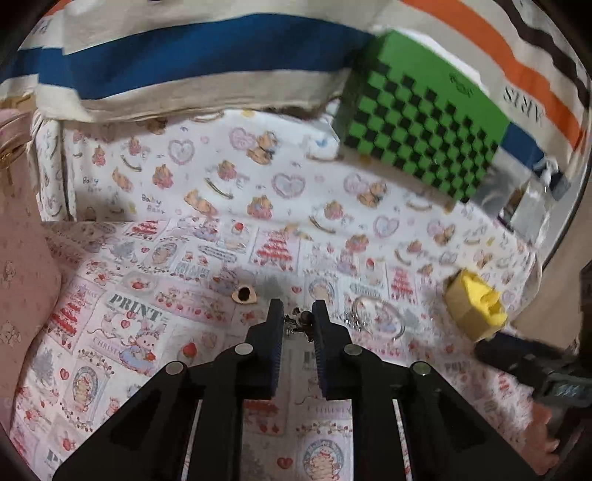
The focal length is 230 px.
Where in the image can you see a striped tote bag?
[185, 63]

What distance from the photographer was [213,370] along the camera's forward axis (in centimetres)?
6.1

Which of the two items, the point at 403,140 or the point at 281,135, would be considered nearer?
the point at 403,140

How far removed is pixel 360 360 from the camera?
67mm

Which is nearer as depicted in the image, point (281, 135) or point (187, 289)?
point (187, 289)

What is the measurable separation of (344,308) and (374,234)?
111 mm

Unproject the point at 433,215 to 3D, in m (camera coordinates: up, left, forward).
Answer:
(0.041, -0.181, 0.255)

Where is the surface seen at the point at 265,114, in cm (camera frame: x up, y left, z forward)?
(13.7, 3.1, 20.5)

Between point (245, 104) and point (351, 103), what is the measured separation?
0.359 feet

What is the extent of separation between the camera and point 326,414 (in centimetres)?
13.0

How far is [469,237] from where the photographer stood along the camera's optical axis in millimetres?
271

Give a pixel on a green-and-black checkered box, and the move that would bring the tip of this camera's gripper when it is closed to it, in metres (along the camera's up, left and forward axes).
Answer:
(422, 122), offset (0.153, -0.122, 0.038)

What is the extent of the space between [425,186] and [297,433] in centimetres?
27.7

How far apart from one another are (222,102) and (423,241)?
0.993 feet

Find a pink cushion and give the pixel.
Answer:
(22, 266)

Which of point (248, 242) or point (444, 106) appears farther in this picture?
point (248, 242)

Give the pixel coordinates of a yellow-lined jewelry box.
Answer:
(476,305)

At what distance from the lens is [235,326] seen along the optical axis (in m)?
0.172

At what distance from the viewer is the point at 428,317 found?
0.254m

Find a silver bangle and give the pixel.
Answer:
(377, 318)

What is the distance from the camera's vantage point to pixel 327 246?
0.287m

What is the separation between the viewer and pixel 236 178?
244 mm
